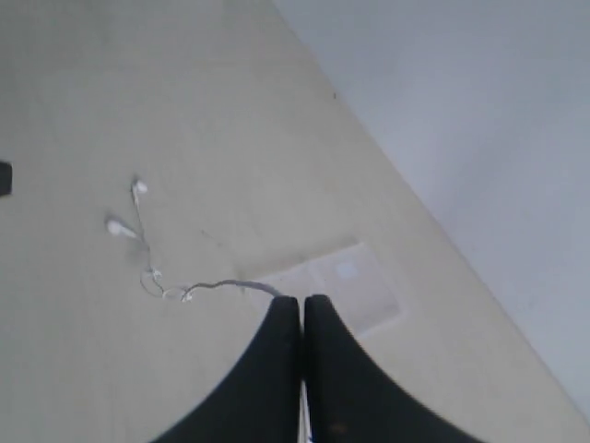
Note to self: check how much farther the surface at <29, 144> is from the camera than the surface at <26, 301>. Answer: about 5.3 in
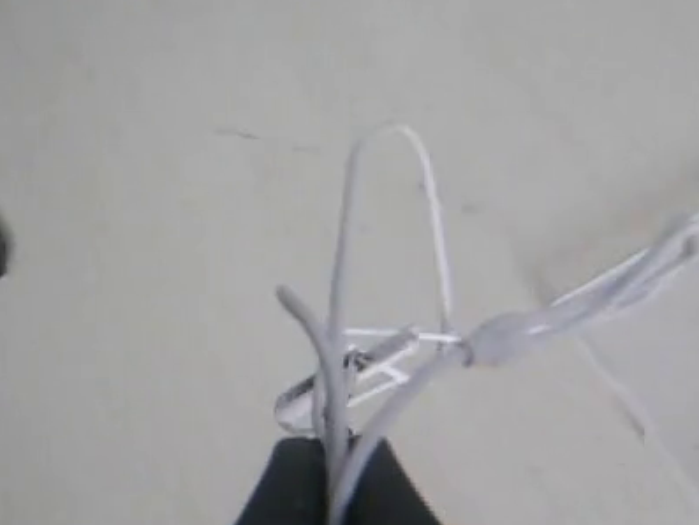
Note to self: check how much farther the surface at <150, 222> is from the camera than the surface at <483, 416>. Answer: about 3.9 in
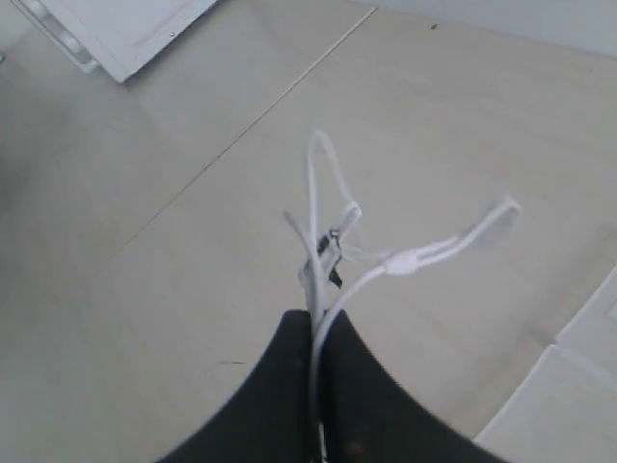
Note to self: check how much farther the white flat panel at <126, 29> is from the camera than the surface at <168, 125>. Answer: about 4.8 in
